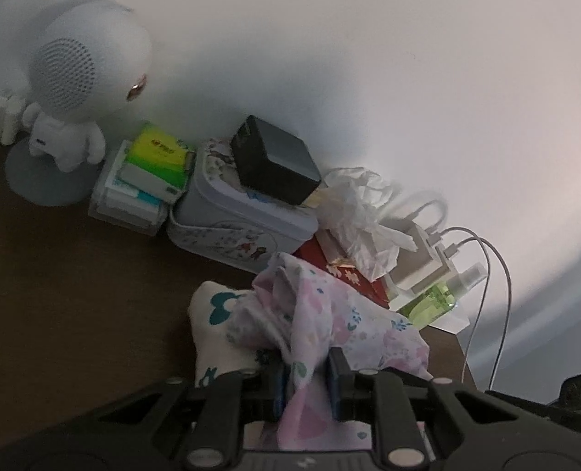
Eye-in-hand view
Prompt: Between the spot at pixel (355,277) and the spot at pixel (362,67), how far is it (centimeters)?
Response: Approximately 17.1 cm.

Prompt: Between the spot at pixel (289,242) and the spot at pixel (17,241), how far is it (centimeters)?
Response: Approximately 17.6 cm.

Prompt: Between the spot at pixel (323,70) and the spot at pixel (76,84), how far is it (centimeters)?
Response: Approximately 17.2 cm.

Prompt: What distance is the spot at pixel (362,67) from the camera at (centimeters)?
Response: Approximately 23.9 cm.

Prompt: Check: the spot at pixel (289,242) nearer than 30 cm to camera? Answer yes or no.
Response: Yes.

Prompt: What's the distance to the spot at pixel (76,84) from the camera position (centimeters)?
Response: Approximately 15.3 cm.

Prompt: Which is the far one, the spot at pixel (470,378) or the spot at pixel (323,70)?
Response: The spot at pixel (470,378).

